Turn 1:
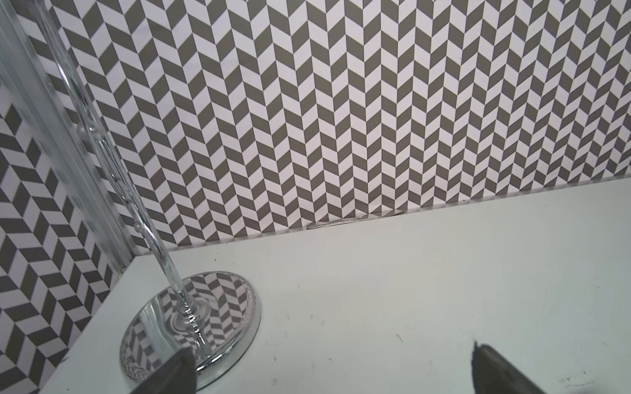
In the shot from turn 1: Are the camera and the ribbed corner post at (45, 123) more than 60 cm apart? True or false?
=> False.
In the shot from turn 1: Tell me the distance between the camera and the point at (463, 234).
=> 41.2 cm.
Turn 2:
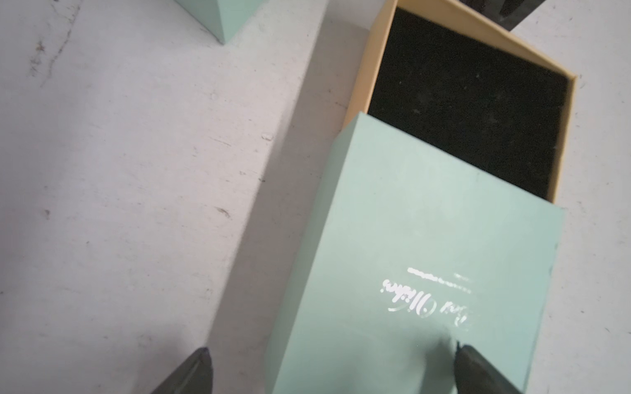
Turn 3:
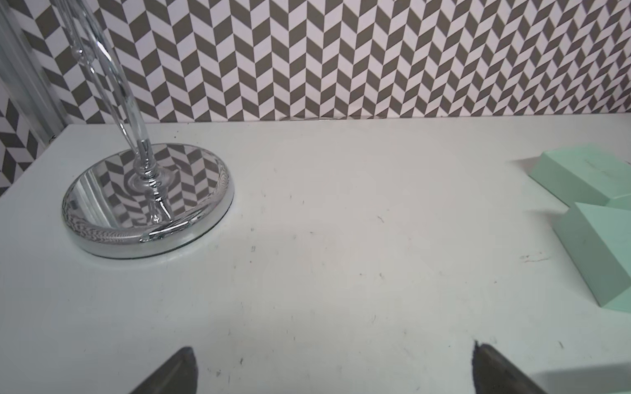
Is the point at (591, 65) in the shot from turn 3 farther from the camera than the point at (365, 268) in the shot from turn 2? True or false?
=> True.
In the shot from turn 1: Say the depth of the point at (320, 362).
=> 27.9 cm.
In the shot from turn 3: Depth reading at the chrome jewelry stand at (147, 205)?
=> 25.5 cm.
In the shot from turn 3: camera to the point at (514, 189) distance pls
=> 34.0 cm.
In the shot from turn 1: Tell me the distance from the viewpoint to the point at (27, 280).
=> 33.9 cm.
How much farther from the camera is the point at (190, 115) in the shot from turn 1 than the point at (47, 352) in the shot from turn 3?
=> 22.4 cm.
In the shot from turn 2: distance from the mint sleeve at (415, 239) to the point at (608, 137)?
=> 15.9 cm.
